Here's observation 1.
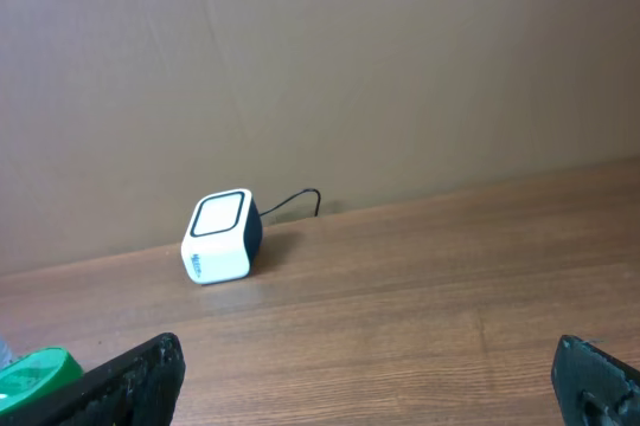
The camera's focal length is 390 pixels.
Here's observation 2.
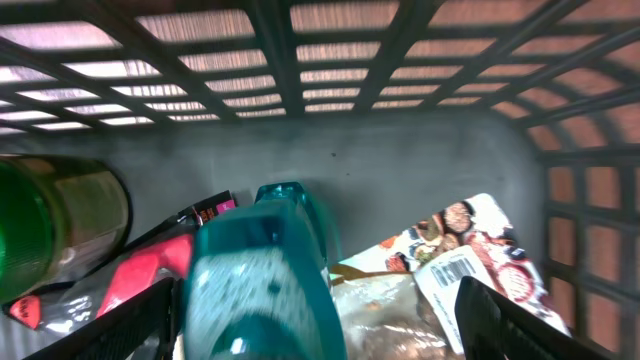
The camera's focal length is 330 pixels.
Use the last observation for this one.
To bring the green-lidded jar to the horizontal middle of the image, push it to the right.
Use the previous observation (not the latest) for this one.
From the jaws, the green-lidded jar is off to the left as seen in the photo.
